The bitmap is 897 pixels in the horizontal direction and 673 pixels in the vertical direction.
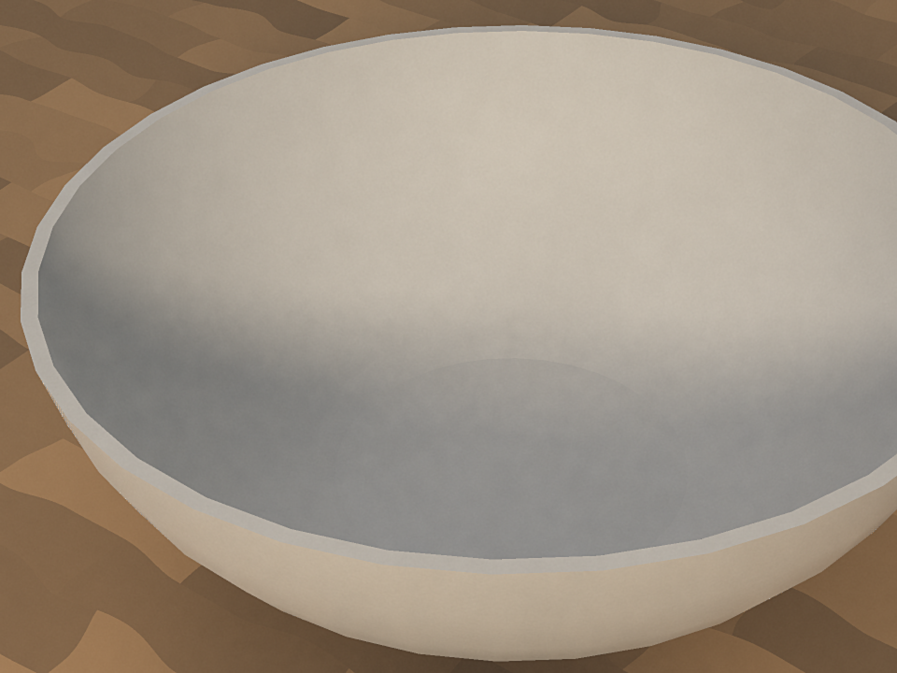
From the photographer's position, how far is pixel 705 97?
357mm

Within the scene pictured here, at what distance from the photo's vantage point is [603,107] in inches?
14.47

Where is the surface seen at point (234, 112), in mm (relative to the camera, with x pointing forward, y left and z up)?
(349, 47, 49)

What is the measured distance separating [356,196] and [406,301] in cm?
2.7

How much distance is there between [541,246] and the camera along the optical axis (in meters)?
0.371

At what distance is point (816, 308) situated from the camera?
33.6 centimetres

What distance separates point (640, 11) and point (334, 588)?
0.321 m

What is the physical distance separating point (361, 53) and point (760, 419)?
12.1cm

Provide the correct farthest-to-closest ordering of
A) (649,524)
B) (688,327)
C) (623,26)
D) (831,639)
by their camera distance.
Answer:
1. (623,26)
2. (688,327)
3. (649,524)
4. (831,639)

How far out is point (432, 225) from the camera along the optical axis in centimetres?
37.1

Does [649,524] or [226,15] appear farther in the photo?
[226,15]

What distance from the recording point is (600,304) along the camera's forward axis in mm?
364

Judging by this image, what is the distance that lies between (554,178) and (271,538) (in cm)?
16.4

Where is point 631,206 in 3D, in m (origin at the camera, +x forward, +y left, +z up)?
(0.367, -0.042, 0.030)

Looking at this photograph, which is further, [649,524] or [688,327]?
[688,327]

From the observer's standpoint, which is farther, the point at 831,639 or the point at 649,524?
the point at 649,524

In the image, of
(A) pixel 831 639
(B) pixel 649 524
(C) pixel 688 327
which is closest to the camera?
(A) pixel 831 639

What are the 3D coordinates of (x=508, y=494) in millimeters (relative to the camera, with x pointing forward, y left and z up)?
(321, -12, -32)

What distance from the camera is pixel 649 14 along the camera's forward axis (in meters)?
0.511

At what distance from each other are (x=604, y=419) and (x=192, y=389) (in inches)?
3.41

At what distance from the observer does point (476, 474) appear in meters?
0.326

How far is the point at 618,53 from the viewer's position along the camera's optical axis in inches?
14.27

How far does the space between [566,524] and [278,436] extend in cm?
6.4
